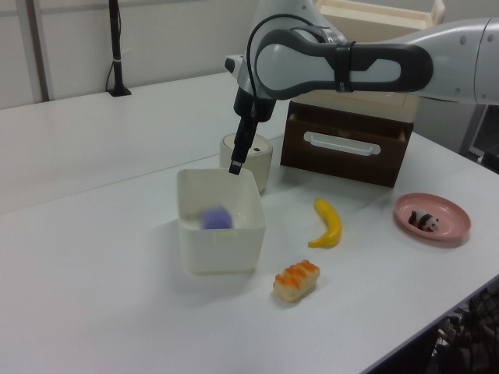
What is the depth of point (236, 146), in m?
0.867
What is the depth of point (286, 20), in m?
0.757
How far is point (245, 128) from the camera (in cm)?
88.2
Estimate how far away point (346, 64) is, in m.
0.637
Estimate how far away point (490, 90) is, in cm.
59.2
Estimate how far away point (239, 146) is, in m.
0.867
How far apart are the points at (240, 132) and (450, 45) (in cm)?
38.3
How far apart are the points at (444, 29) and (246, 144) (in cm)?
38.0
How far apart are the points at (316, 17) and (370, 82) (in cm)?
18.2
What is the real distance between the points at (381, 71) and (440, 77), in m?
0.073
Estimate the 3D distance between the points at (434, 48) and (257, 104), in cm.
33.7
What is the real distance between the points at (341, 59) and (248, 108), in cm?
25.5
